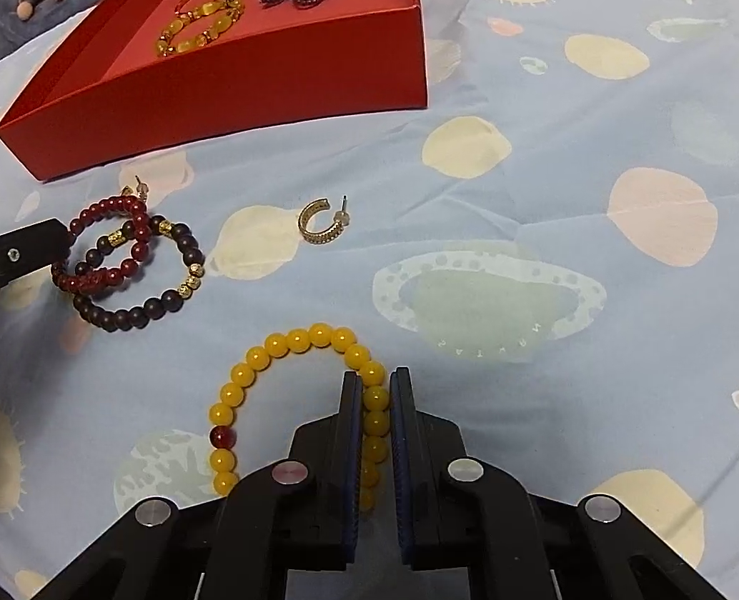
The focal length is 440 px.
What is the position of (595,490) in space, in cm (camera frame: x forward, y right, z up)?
(10.2, 6.2, -5.3)

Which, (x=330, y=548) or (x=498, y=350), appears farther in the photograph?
(x=498, y=350)

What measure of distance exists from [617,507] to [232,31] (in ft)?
1.03

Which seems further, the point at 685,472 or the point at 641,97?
the point at 641,97

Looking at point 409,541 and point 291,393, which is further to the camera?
point 291,393

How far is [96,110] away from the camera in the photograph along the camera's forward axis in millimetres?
170

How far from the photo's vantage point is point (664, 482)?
0.10 metres

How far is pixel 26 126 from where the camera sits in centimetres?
17.1

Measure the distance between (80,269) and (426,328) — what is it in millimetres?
154

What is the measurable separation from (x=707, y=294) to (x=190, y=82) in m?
0.22

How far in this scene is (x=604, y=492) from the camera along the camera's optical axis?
10.2 centimetres

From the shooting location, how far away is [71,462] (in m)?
0.13

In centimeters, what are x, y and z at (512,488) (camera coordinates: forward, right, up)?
(7.0, 2.5, -3.3)

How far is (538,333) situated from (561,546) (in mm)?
74

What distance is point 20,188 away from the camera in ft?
0.73

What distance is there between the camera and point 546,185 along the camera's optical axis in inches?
5.85

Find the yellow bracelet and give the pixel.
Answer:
[296, 405]

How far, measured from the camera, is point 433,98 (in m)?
0.18
